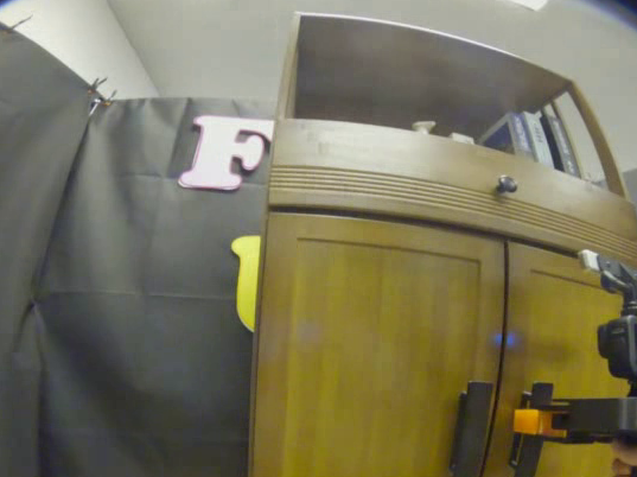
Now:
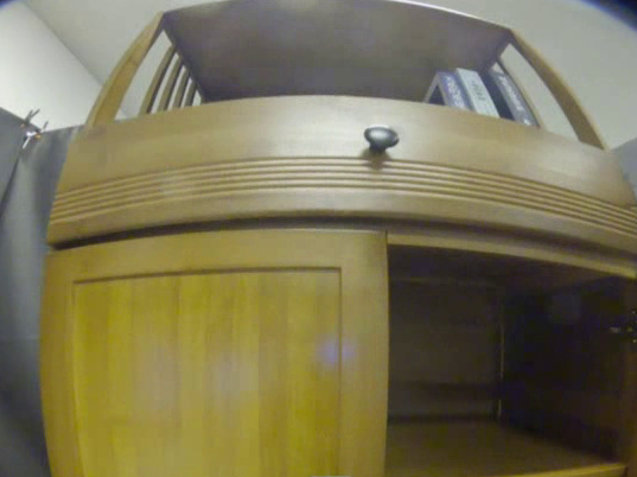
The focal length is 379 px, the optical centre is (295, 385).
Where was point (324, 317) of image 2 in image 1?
[470, 291]
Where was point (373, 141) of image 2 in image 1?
[501, 184]
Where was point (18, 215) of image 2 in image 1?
[93, 176]
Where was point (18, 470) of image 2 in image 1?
[80, 422]
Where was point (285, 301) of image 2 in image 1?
[449, 278]
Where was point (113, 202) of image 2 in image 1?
[329, 187]
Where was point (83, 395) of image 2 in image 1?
[301, 326]
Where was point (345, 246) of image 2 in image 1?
[482, 247]
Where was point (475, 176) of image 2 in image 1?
[551, 215]
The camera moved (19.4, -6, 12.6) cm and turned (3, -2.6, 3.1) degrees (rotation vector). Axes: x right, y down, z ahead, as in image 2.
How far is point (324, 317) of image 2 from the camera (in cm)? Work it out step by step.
Match in image 1: (470, 291)
Lens distortion: too large to triangulate
Estimated depth ≈ 26.7 cm
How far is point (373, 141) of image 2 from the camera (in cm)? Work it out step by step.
Match in image 1: (501, 184)
Lens distortion: too large to triangulate
Estimated depth ≈ 23.4 cm
